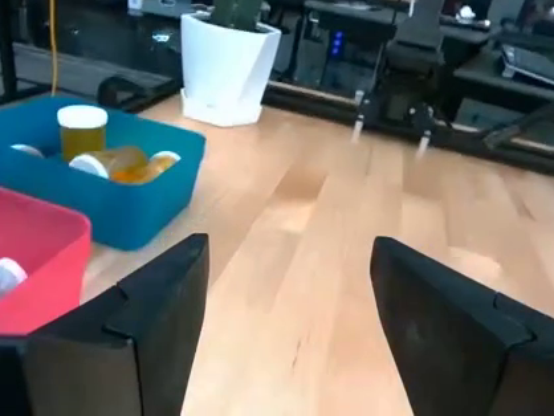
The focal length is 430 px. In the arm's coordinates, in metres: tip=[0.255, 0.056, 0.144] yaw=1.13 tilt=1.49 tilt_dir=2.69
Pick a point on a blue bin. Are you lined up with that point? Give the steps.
Blue bin: at (130, 209)
Going straight down, the gripper lands: below the picture
Offset right in the picture ≈ -0.089 m
Offset up in the picture ≈ 0.202 m
Picture right, in the arm's axes = (cos(yaw), sin(yaw)) = (cos(1.13), sin(1.13)) = (0.427, 0.904)
Picture up, in the arm's axes = (-sin(yaw), cos(yaw)) = (-0.904, 0.427)
Move = offset right × picture right + offset up × picture up = -0.089 × (0.427, 0.904) + 0.202 × (-0.904, 0.427) = (-0.221, 0.006) m
New position = tip + move = (0.255, 0.056) + (-0.221, 0.006) = (0.034, 0.062) m
Length of the move = √((-0.221)² + 0.006²) = 0.221 m
Lined up (within 0.02 m)? 0.221 ≥ 0.02, so no
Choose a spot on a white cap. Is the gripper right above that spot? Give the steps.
White cap: at (80, 117)
Going straight down, the gripper lands: below the picture
Offset right in the picture ≈ -0.170 m
Offset up in the picture ≈ 0.317 m
Picture right, in the arm's axes = (cos(yaw), sin(yaw)) = (cos(1.13), sin(1.13)) = (0.427, 0.904)
Picture up, in the arm's axes = (-sin(yaw), cos(yaw)) = (-0.904, 0.427)
Move = offset right × picture right + offset up × picture up = -0.170 × (0.427, 0.904) + 0.317 × (-0.904, 0.427) = (-0.359, -0.018) m
New position = tip + move = (0.255, 0.056) + (-0.359, -0.018) = (-0.104, 0.038) m
Length of the move = √((-0.359)² + (-0.018)²) = 0.359 m
Lined up (within 0.02 m)? 0.359 ≥ 0.02, so no
